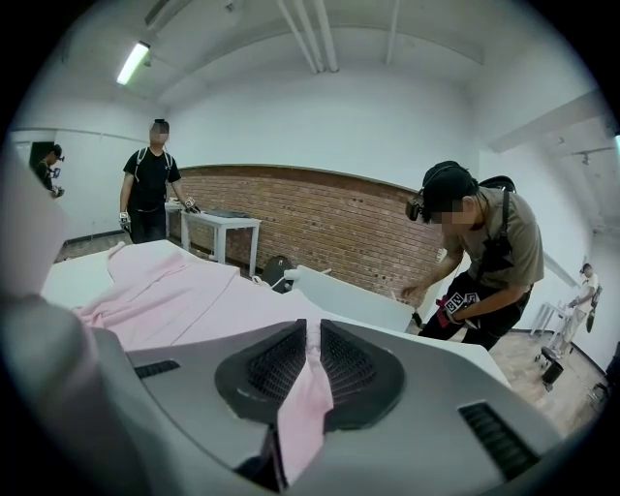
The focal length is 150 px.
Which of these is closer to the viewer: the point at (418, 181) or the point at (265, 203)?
point at (418, 181)
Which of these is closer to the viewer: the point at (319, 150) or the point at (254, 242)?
point at (319, 150)
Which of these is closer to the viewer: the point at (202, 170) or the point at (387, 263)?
point at (387, 263)
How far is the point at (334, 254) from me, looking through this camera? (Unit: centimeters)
165
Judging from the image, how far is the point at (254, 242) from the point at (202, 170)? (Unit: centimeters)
164
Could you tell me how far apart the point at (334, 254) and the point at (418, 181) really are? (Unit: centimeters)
116
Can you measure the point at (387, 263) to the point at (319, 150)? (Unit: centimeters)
141
